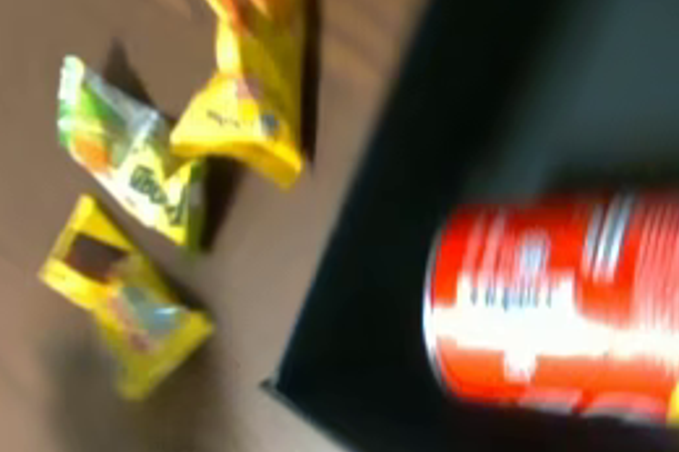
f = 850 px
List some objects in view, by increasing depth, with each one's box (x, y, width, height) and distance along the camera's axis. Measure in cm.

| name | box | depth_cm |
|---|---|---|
| yellow candy wrapper | [39, 196, 173, 204] | 42.1 |
| yellow candy wrapper | [57, 57, 147, 194] | 43.1 |

